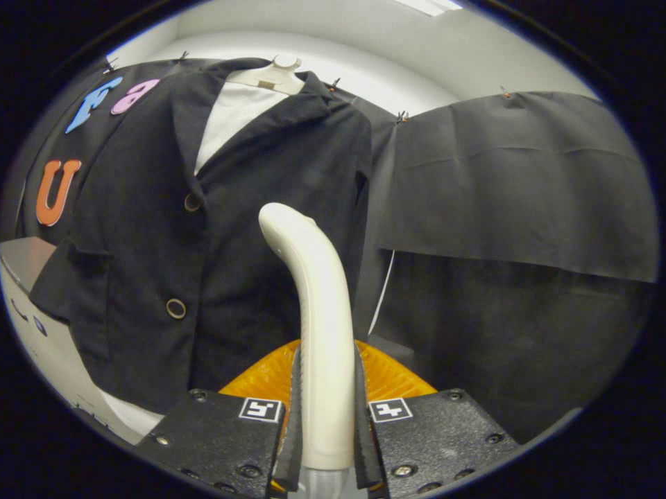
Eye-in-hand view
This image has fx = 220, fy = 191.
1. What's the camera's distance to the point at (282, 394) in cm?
7.5
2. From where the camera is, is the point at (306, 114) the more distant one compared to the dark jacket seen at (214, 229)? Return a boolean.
True
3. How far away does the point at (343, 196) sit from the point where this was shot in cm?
28.3
